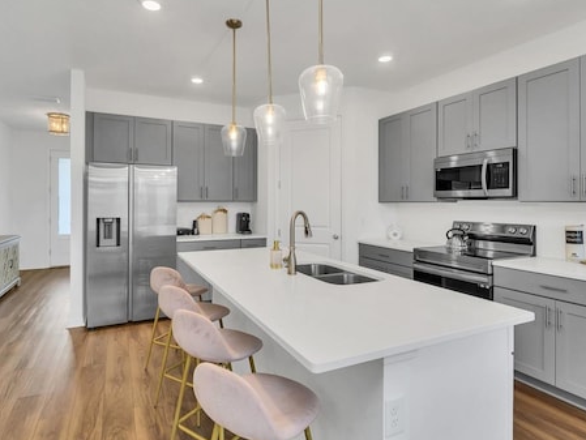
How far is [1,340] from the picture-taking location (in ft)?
11.9

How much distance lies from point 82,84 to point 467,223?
4.24m

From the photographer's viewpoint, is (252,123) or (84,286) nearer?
(84,286)

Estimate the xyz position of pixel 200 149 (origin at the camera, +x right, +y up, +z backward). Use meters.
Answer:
(-1.23, 0.94, -4.93)

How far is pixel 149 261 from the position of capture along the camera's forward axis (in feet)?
14.0

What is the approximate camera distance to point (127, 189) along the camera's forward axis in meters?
4.12

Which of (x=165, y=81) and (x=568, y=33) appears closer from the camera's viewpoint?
(x=568, y=33)

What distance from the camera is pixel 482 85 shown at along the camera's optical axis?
361cm

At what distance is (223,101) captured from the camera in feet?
16.4

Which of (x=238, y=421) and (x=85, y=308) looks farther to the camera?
(x=85, y=308)

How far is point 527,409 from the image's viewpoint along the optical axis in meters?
2.51

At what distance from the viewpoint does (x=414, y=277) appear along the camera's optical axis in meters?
3.67

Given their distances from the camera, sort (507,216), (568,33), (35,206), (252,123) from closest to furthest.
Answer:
(568,33) → (507,216) → (252,123) → (35,206)

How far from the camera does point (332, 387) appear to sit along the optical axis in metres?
1.52

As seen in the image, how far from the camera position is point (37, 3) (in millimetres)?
2516

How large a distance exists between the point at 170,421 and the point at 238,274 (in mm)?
1001

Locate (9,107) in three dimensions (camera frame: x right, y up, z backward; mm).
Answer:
(-4164, 1653, -5384)

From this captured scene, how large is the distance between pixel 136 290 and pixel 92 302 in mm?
451

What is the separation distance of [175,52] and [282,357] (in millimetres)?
2827

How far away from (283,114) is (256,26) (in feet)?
2.87

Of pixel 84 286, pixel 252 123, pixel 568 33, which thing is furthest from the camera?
pixel 252 123

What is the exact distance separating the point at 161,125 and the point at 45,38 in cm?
168

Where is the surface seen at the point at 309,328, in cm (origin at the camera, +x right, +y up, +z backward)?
(6, -38, -135)
